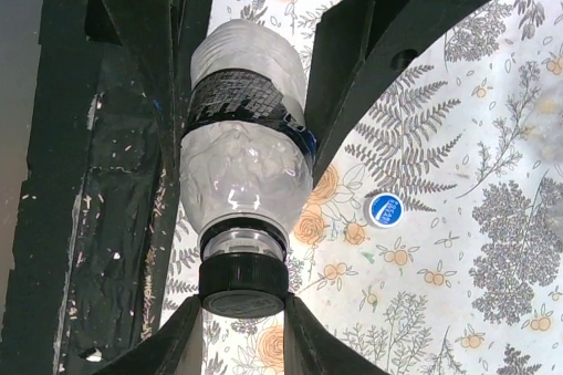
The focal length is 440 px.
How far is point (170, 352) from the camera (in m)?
0.094
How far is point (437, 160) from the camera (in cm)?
36.8
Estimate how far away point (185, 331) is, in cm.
10.8
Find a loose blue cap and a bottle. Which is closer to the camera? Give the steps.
Loose blue cap: pixel (382, 209), depth ≈ 35.6 cm
Bottle: pixel (247, 167), depth ≈ 15.2 cm
Comparison: 15.2 < 35.6
Answer: bottle
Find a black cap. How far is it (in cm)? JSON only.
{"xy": [242, 283], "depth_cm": 13.3}
